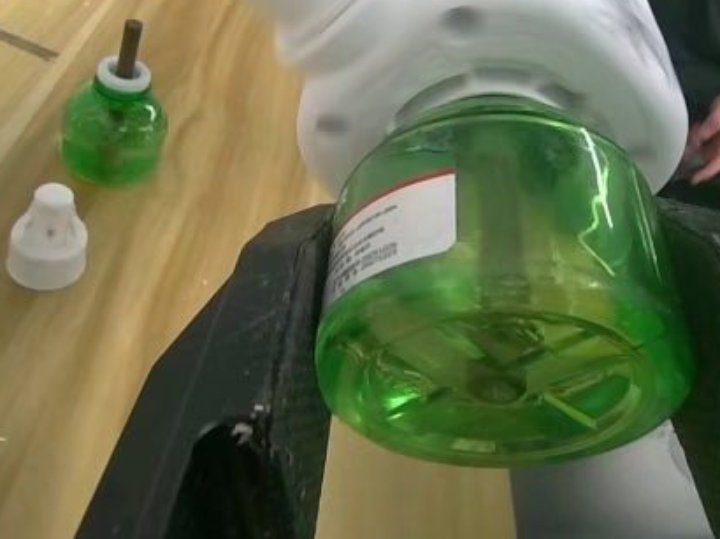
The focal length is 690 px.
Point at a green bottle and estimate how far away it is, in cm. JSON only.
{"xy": [504, 281], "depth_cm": 6.4}
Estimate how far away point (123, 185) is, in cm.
30.8
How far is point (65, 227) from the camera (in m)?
0.249
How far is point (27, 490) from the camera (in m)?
0.213
